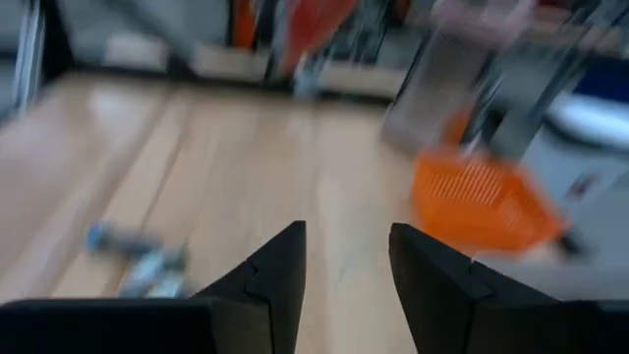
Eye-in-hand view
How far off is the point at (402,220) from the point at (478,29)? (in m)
Approximately 0.268 m.

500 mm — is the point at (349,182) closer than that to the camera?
Yes.

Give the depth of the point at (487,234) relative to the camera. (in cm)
Approximately 35.1 cm.

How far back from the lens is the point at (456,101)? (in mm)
Approximately 469 mm.

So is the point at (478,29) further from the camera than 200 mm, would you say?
Yes.

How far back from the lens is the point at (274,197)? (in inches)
Approximately 15.4 in.

